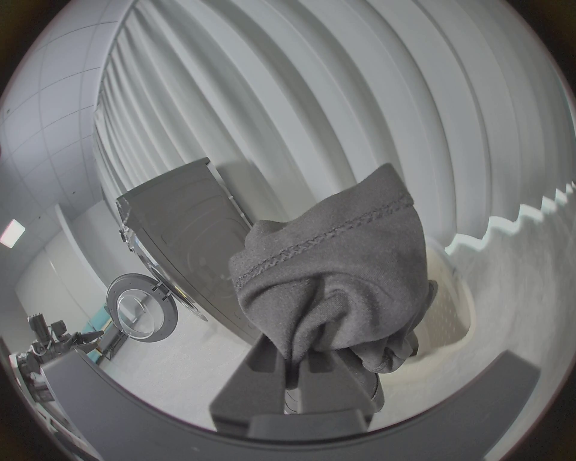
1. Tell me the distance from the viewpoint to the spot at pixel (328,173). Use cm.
54.2
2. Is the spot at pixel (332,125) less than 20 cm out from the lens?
No
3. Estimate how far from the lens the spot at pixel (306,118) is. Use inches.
18.3
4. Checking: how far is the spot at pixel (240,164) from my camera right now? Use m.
0.709
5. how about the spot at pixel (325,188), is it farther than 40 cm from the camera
Yes
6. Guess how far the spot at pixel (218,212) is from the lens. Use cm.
58.9
